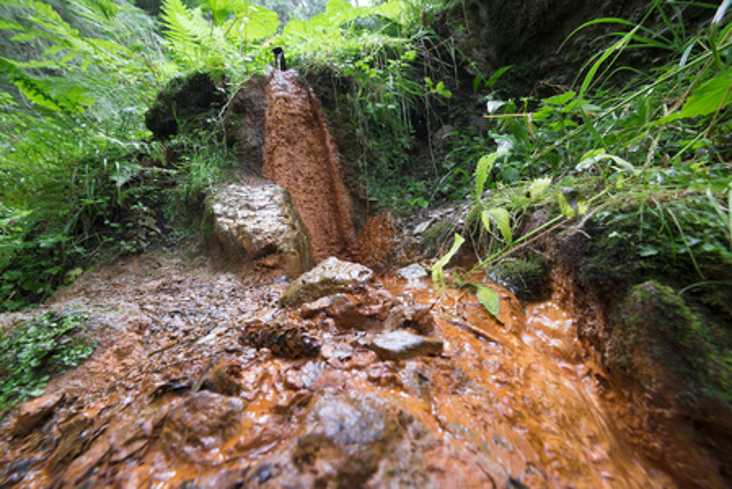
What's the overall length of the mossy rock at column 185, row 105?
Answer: 1.5 ft
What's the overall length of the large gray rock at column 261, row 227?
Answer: 1.6 ft
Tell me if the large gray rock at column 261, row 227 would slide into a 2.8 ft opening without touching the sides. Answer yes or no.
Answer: Yes
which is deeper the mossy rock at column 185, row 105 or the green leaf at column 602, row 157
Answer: The mossy rock
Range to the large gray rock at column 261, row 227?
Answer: 4.1 ft
